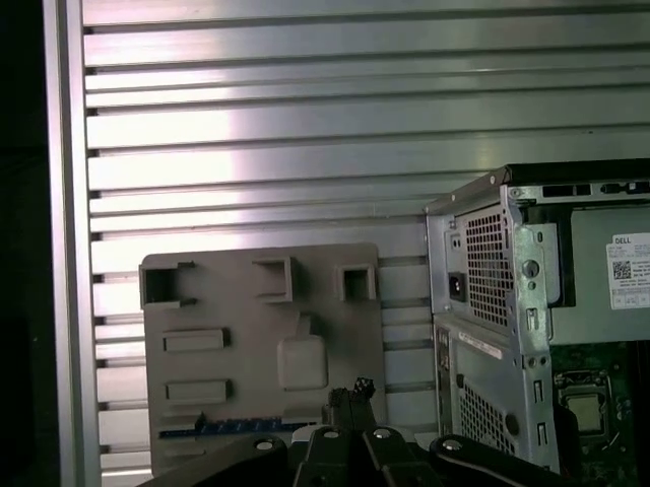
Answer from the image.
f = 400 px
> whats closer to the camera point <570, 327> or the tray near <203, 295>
Point <570, 327>.
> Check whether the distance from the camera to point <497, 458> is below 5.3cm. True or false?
False.
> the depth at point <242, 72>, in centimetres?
38.6cm.
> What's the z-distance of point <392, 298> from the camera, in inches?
15.0in.
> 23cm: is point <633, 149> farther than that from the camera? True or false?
True.
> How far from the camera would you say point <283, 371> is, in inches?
9.2in.
